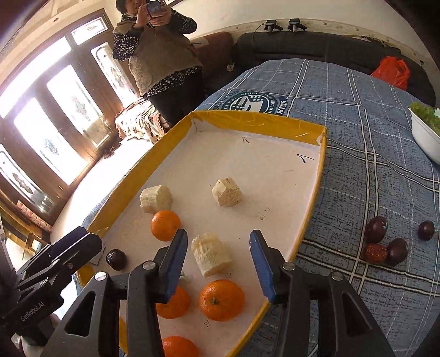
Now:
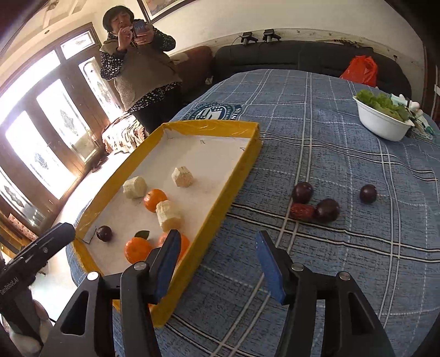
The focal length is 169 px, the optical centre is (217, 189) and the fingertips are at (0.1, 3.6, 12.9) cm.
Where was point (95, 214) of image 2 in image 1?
[103, 228]
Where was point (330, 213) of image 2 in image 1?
[400, 256]
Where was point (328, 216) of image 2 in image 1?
[397, 259]
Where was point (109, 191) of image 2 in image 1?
[121, 199]
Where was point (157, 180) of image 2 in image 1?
[187, 192]
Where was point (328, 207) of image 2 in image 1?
[398, 249]
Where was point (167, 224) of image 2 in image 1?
[211, 272]
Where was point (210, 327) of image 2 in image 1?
out of view
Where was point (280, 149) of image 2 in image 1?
[346, 163]
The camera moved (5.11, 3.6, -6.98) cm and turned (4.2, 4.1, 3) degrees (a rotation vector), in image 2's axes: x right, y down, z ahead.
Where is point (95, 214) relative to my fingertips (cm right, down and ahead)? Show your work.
Same point in image 1: (103, 228)
Lens distortion: too large to triangulate
Depth ~ 25.5 cm
Right of the camera ~ -23.1 cm
Down from the camera ~ 4.7 cm
From the fingertips = (right, down, depth) - fingertips = (-23.1, 4.7, 25.5) - (0.1, 3.6, 12.9) = (-23.2, 1.1, 12.6) cm
Between the fingers? no
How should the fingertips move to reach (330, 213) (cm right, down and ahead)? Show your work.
Same point in image 1: (400, 256)
Lens distortion: too large to triangulate
Depth ~ 15.2 cm
Right of the camera ~ 12.3 cm
Down from the camera ~ 2.6 cm
From the fingertips = (right, down, depth) - fingertips = (12.3, 2.6, 15.2) - (0.1, 3.6, 12.9) = (12.2, -1.0, 2.3) cm
Between the fingers? no
